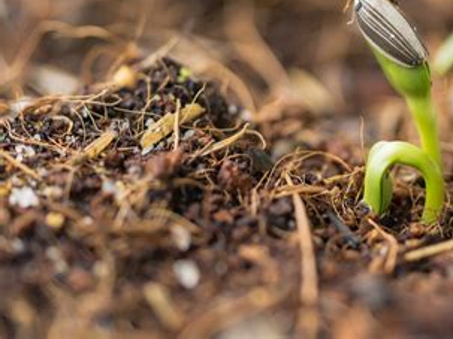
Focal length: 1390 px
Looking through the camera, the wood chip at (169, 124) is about 20.0cm away.
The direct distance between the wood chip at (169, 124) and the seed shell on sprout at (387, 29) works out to 3.4cm.
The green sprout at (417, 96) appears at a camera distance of 20.5cm.
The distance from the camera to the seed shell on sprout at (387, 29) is 19.7cm.
